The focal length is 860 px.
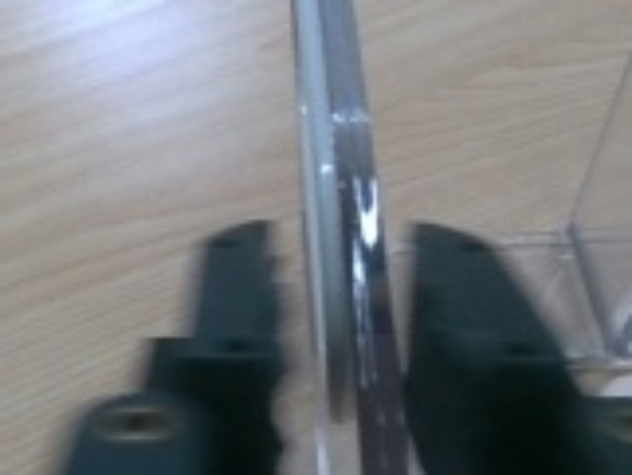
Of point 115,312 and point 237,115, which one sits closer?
point 115,312

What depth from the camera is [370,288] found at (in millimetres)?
83

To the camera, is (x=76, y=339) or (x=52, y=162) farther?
(x=52, y=162)

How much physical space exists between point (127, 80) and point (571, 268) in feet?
0.555

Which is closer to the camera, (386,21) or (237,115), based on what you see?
(237,115)

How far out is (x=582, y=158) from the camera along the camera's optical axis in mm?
282

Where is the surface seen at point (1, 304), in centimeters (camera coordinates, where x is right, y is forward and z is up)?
(-9.3, 24.7, -2.0)

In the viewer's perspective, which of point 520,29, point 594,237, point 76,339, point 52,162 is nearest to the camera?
point 76,339

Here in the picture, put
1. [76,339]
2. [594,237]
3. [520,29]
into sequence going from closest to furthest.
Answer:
[76,339]
[594,237]
[520,29]

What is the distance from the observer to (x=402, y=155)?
0.285m

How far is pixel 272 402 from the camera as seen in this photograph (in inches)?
3.37

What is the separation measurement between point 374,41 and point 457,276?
0.239m

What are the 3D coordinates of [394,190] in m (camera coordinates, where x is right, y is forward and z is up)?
(0.025, 0.275, 0.015)

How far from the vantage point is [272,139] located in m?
0.291

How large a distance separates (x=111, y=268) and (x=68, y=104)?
0.081 meters

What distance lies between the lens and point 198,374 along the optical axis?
84mm

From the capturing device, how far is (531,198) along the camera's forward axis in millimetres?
271

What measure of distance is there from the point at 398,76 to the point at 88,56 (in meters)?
0.116

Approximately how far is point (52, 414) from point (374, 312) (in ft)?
0.538

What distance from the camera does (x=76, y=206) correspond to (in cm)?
27.2

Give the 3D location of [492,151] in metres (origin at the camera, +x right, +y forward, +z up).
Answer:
(0.058, 0.285, 0.028)

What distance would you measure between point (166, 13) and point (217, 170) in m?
0.091

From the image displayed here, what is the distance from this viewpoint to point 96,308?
24.5 cm
